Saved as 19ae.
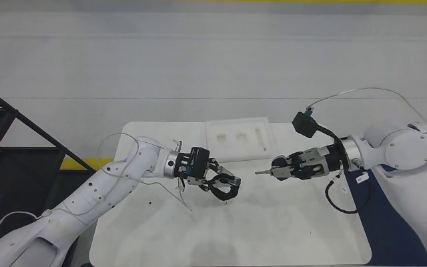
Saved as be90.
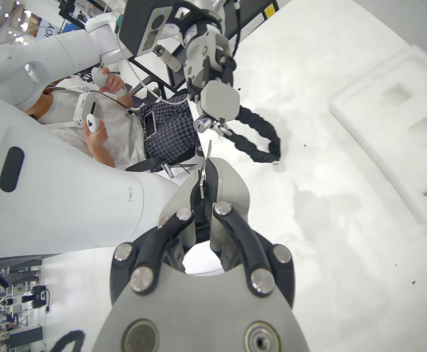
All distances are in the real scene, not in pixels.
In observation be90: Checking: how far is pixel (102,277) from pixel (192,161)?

About 88.5 in

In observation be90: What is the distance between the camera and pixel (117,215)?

About 14.4 in

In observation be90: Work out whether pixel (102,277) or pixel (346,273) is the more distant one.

Pixel (102,277)

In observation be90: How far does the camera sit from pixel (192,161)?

About 39.0 in

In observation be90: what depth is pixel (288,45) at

About 18.3 in

